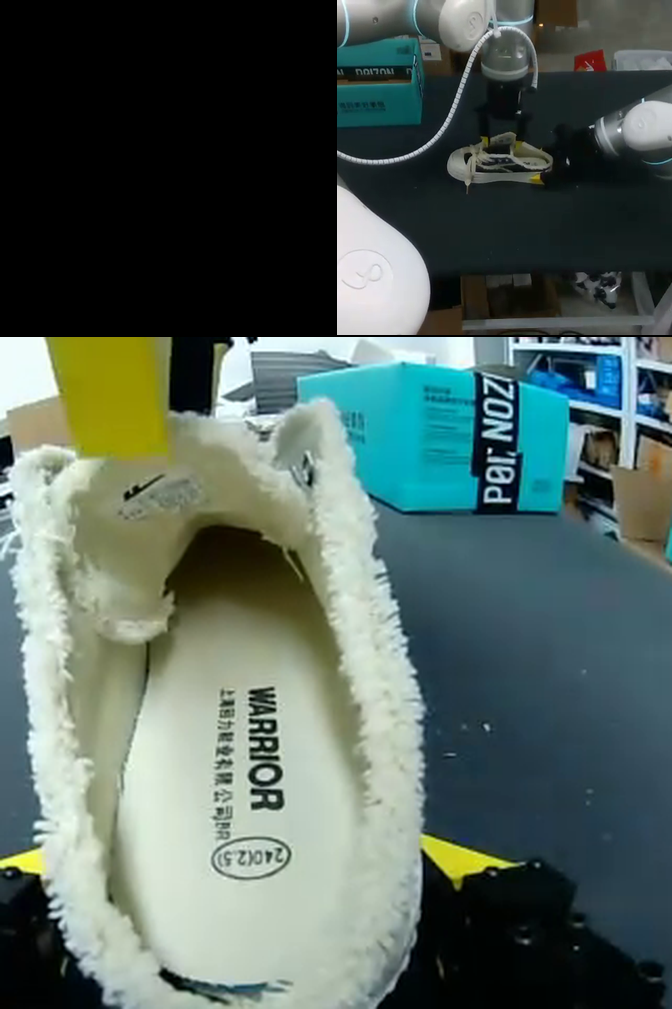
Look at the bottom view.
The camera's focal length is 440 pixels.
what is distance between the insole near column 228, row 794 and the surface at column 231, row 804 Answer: 0.3 centimeters
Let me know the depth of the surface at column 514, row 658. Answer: 19.8 centimeters
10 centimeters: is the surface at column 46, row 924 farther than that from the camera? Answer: no
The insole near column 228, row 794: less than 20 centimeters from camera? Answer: yes
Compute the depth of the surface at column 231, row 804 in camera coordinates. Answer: 9.7 centimeters
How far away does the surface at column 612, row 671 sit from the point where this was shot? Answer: 19.3 centimeters
